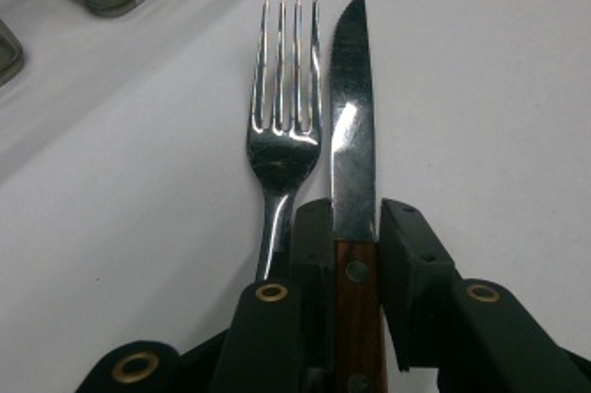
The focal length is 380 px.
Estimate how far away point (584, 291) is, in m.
0.112
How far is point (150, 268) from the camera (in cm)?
10.7
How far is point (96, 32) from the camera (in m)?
0.141
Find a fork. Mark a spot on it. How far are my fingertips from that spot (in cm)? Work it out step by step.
Where the fingertips would meet: pixel (353, 233), depth ~ 11.4 cm
Fork: pixel (283, 145), depth ~ 12.4 cm
Ahead = object depth - fingertip depth = 12.4 - 11.4 = 1.0 cm
Right of the fingertips ~ -2.2 cm
Down from the fingertips ~ -2.8 cm
Total distance = sqrt(ahead**2 + right**2 + down**2) = sqrt(1.0**2 + (-2.2)**2 + (-2.8)**2) = 3.7 cm
